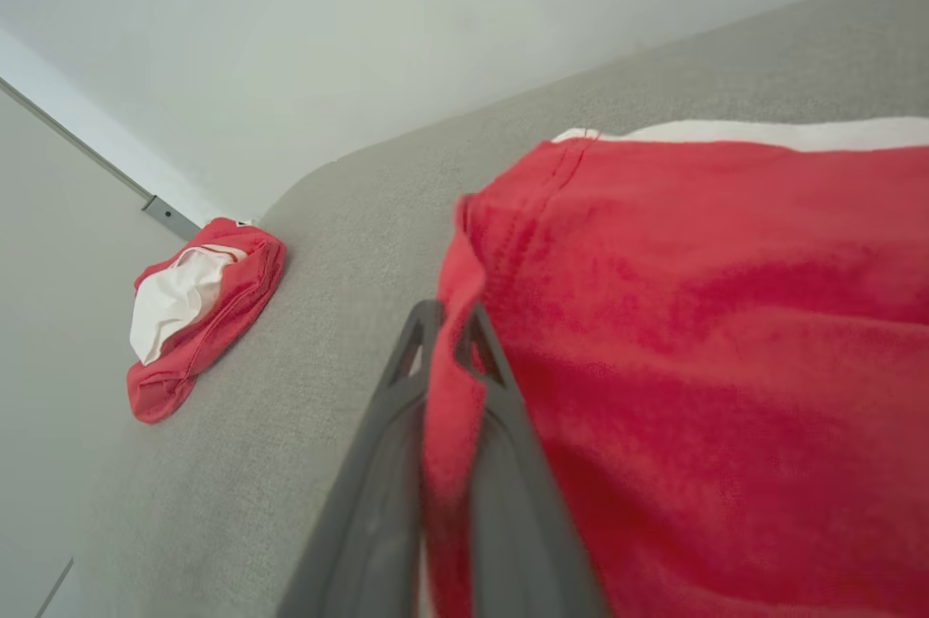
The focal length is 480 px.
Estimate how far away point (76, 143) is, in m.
0.93
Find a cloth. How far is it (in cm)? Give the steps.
Location: (202, 294)
Endpoints: (127, 378), (258, 229)
Span in pixels = √((258 − 127)² + (378 − 229)²) = 198 px
True span ≈ 18.1 cm
Distance = focal length × true span ÷ span in pixels = 480 × 18.1 ÷ 198 = 43.9 cm
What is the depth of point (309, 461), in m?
0.26
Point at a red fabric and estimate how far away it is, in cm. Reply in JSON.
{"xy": [159, 383], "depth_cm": 40.2}
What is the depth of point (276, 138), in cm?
81.2
